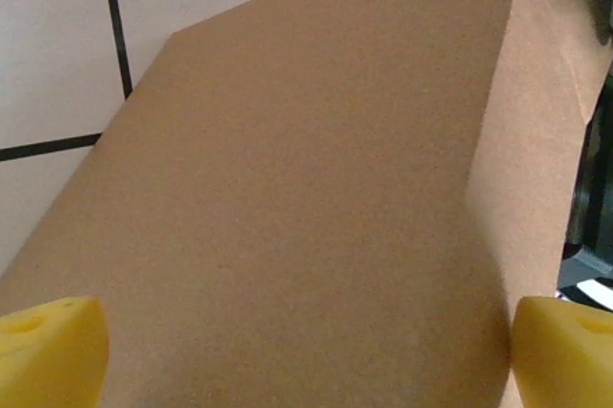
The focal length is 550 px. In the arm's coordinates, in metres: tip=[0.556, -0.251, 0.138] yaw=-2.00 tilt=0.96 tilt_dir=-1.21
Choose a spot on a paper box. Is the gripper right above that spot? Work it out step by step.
Paper box: pixel (315, 204)
Spot straight below the gripper: (306, 323)
Error right in the picture ≈ 0.006 m
Error up in the picture ≈ 0.020 m
Picture right, in the arm's axes = (cos(yaw), sin(yaw)) = (cos(-2.00), sin(-2.00)) = (-0.416, -0.909)
Picture up, in the arm's axes = (-sin(yaw), cos(yaw)) = (0.909, -0.416)
Move = error right · picture right + error up · picture up = 0.006 · (-0.416, -0.909) + 0.020 · (0.909, -0.416) = (0.016, -0.014) m
Goal = tip + move = (0.556, -0.251) + (0.016, -0.014) = (0.572, -0.265) m
Length of the move = √(0.016² + (-0.014)²) = 0.021 m
Lined up (within 0.02 m)? 0.021 ≥ 0.02, so no
